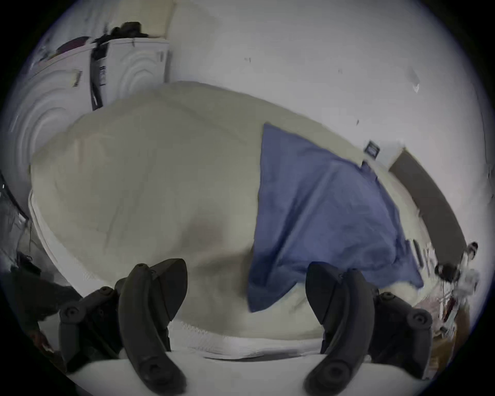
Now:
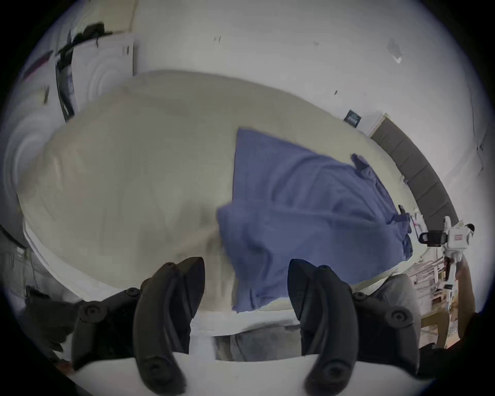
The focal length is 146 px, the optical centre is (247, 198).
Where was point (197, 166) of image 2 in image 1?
[219, 175]
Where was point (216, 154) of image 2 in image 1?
[240, 166]
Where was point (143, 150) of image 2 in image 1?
[166, 150]
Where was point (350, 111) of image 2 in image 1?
[370, 142]
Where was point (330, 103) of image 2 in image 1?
[351, 132]
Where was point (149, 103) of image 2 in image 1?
[178, 108]
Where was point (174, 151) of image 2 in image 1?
[197, 157]
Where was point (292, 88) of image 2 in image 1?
[316, 114]
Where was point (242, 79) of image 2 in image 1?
[268, 101]
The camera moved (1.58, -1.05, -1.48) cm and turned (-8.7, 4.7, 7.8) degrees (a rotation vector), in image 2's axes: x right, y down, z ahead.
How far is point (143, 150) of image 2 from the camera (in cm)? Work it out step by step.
In image 1: (166, 150)
Lens distortion: too large to triangulate
Depth by eye ≈ 23.9 cm
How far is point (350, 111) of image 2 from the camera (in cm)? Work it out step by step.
In image 1: (370, 142)
Lens distortion: too large to triangulate
Depth by eye ≈ 95.9 cm
